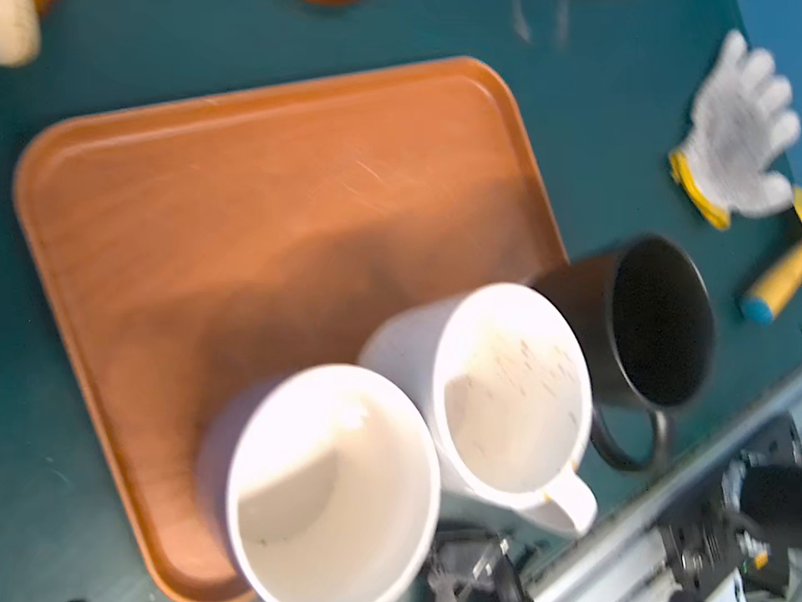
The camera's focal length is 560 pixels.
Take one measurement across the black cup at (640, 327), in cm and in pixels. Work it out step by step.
Physical span ~ 9.0 cm
Edge pixels: (601, 252), (681, 404)
Span in pixels = sqrt((681 - 601)**2 + (404 - 252)**2) = 172 px
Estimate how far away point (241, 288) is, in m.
0.288
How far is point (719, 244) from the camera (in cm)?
51.1
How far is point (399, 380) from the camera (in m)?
0.259
